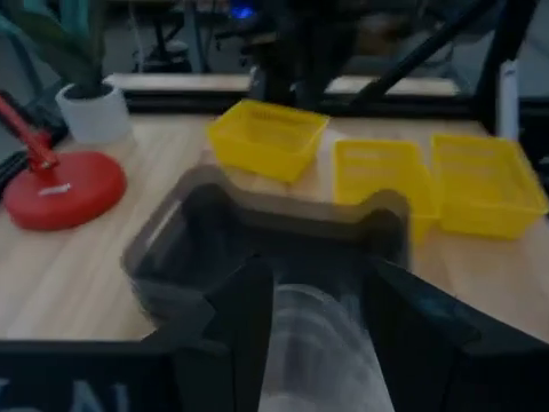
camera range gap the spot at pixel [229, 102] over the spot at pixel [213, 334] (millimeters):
655
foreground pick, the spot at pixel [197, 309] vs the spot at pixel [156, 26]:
spot at pixel [197, 309]
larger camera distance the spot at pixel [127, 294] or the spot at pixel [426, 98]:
spot at pixel [426, 98]
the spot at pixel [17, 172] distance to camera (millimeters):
554
